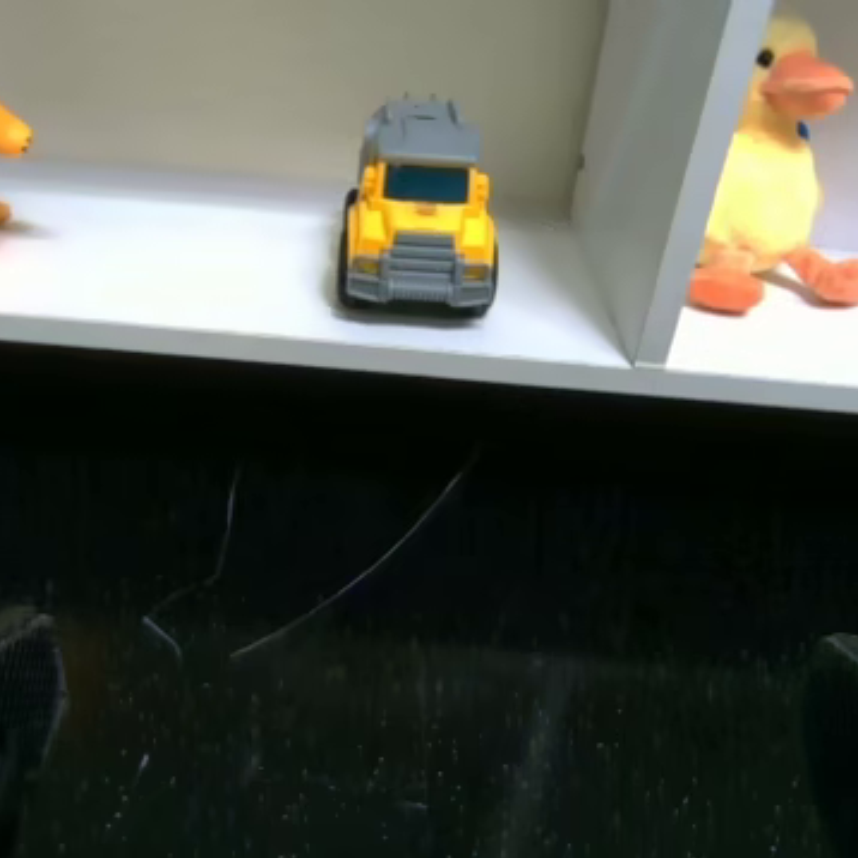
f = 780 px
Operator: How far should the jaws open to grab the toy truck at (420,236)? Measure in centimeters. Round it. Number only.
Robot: 5
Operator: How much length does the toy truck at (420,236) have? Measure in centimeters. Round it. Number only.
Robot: 8
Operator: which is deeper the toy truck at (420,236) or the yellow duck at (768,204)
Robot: yellow duck
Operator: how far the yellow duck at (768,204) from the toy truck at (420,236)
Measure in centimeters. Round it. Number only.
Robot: 17
